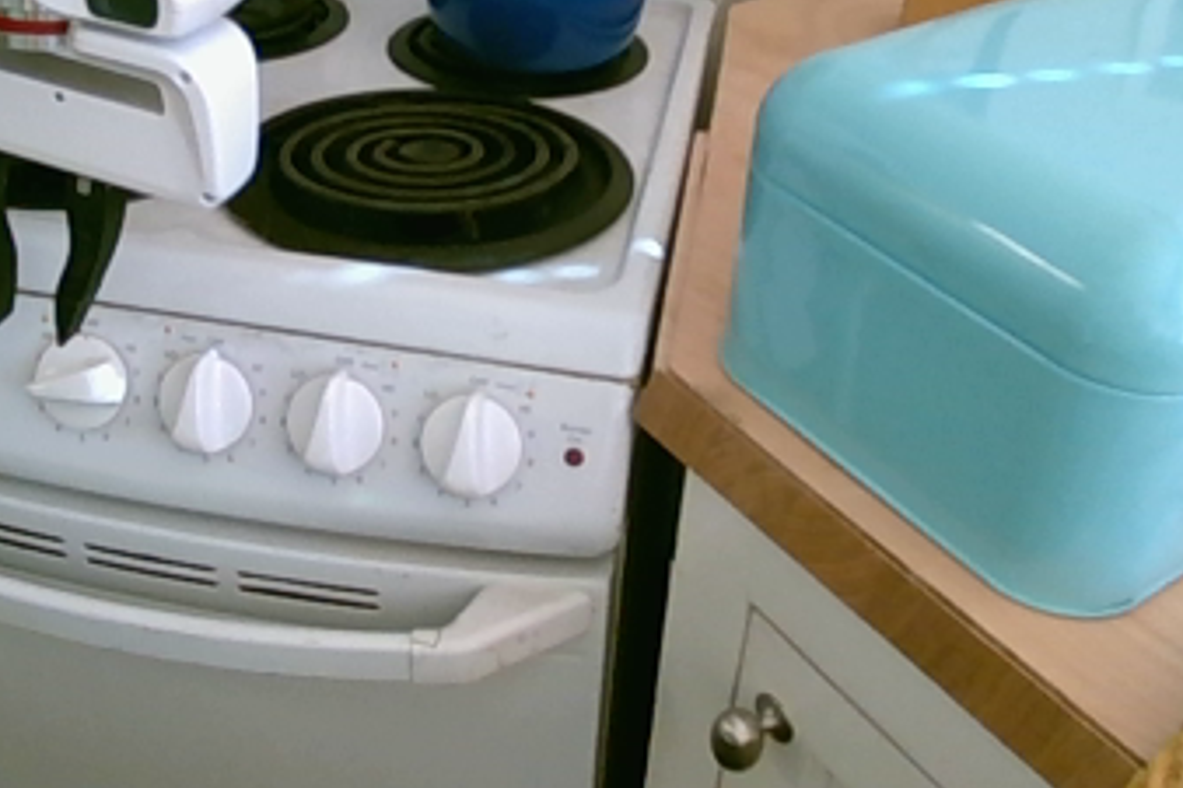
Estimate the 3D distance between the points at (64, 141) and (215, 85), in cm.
8.4
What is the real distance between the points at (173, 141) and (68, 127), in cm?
5.0
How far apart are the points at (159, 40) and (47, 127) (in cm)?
7.9
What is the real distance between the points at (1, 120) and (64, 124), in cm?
3.1
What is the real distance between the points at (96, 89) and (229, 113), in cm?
6.0
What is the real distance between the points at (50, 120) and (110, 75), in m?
0.037
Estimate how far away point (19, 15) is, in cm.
55.5
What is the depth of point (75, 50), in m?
0.569
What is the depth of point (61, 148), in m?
0.589
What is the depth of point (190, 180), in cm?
57.5
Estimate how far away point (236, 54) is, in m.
0.563
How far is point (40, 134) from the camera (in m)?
0.589
